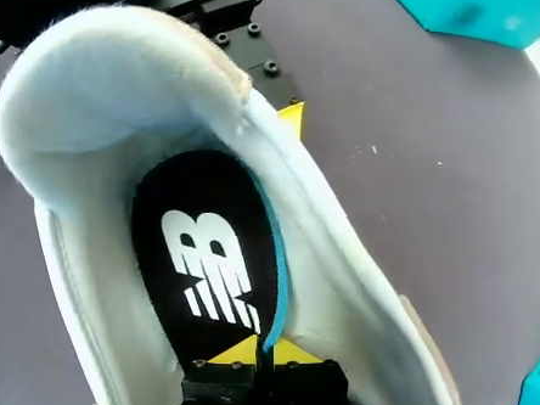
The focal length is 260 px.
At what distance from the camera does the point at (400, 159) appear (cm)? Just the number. 15.1
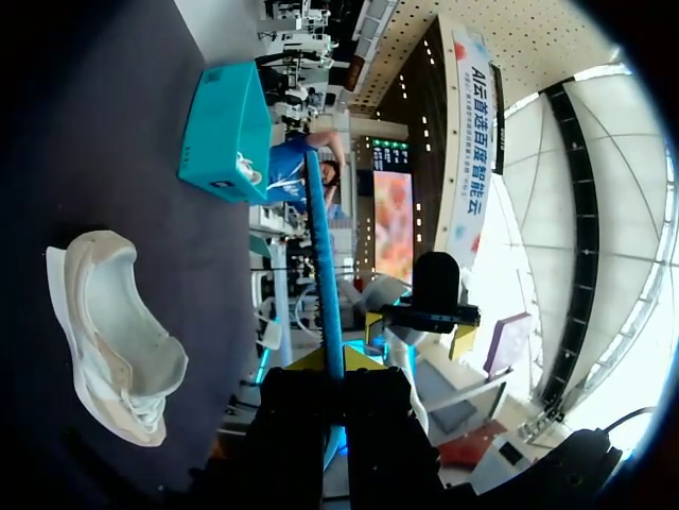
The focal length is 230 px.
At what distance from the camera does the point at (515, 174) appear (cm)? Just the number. 402.9
